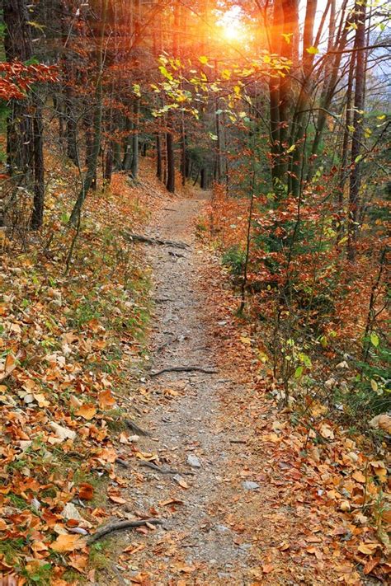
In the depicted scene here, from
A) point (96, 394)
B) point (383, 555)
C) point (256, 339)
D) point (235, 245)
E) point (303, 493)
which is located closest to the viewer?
point (383, 555)

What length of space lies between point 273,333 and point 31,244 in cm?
499

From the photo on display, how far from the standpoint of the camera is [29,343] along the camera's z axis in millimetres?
5133

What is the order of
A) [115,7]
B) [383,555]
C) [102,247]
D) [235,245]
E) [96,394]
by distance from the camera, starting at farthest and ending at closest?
[115,7], [235,245], [102,247], [96,394], [383,555]

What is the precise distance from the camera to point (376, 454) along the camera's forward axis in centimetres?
551

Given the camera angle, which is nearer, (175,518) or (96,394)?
(175,518)

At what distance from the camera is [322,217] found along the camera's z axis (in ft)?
25.3

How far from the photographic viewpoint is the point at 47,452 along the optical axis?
151 inches

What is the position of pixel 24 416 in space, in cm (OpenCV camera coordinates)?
(-170, 123, 410)

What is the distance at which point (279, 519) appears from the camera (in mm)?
4098

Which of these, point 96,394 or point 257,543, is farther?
point 96,394

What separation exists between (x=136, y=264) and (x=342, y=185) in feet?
18.6

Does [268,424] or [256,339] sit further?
[256,339]

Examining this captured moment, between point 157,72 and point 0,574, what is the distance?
927 inches

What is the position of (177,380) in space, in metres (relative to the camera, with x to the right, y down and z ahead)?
(-0.29, 1.44, 6.80)

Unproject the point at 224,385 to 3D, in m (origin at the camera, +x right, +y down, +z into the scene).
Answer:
(0.48, 1.51, 6.77)

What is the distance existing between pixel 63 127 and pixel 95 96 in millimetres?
5769

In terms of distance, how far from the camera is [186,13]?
2434 centimetres

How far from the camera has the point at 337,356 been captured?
8453 mm

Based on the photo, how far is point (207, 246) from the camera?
52.9ft

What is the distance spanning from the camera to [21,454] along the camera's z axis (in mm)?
3625

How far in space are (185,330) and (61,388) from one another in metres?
4.06

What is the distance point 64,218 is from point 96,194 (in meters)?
5.85
